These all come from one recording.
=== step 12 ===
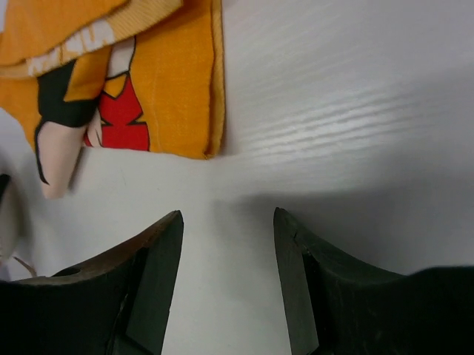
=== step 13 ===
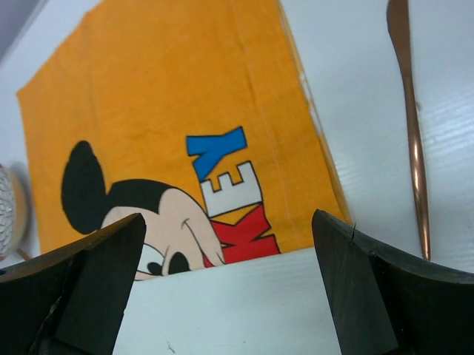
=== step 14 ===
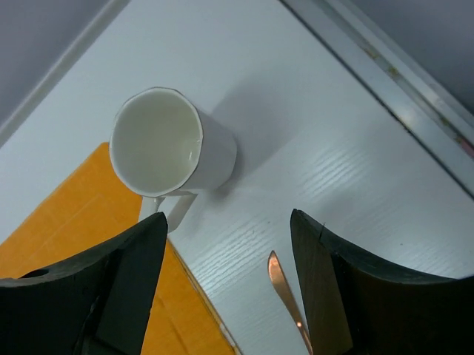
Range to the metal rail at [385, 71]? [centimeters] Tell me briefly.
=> Roughly 28.7cm.
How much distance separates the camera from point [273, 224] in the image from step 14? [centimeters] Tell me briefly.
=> Estimated at 30.6cm.
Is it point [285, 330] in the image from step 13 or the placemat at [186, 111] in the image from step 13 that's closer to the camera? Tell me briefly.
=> Point [285, 330] in the image from step 13, I think.
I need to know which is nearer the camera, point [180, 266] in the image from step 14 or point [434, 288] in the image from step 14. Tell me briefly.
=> Point [434, 288] in the image from step 14, I think.
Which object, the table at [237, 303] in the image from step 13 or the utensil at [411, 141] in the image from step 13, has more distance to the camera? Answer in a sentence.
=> The table lies farther out.
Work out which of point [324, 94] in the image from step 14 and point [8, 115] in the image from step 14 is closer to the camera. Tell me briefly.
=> Point [324, 94] in the image from step 14.
